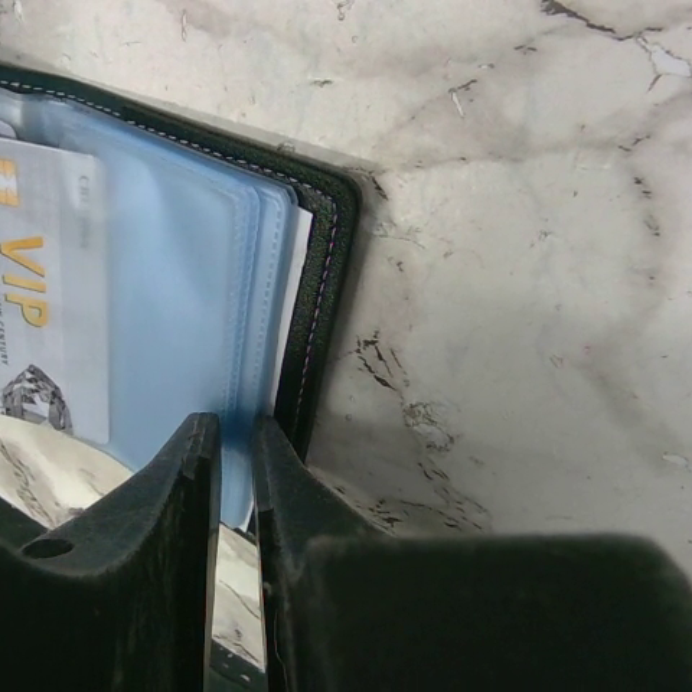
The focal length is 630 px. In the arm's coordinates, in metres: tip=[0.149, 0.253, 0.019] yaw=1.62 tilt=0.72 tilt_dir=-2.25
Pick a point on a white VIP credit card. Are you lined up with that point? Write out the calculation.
White VIP credit card: pixel (5, 208)
Spot straight below the gripper: (254, 414)
Offset right in the image ~ -0.064 m
Offset up in the image ~ 0.048 m
Image right, in the arm's axes = (cos(yaw), sin(yaw)) = (cos(1.62), sin(1.62)) = (-0.049, 0.999)
Image up, in the arm's axes = (-sin(yaw), cos(yaw)) = (-0.999, -0.049)
Move = offset right * image right + offset up * image up = -0.064 * (-0.049, 0.999) + 0.048 * (-0.999, -0.049) = (-0.045, -0.066) m
Goal = tip + move = (0.149, 0.253) + (-0.045, -0.066) = (0.104, 0.187) m
Distance to move = sqrt((-0.045)**2 + (-0.066)**2) = 0.080 m
Lined up (within 0.02 m)? 0.080 >= 0.02, so no
